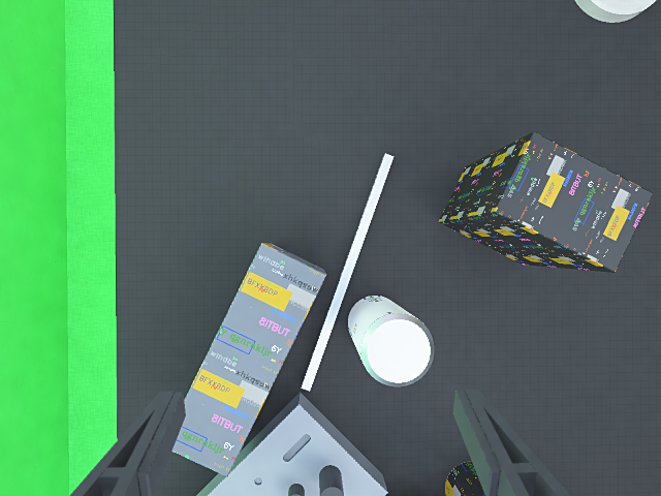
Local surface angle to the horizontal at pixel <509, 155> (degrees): 90 deg
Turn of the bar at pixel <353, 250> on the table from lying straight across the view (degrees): 70 deg
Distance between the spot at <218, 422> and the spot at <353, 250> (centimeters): 19.3 centimeters
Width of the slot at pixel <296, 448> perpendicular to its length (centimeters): 0.8 centimeters
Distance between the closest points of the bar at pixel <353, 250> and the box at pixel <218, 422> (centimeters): 1.8 centimeters
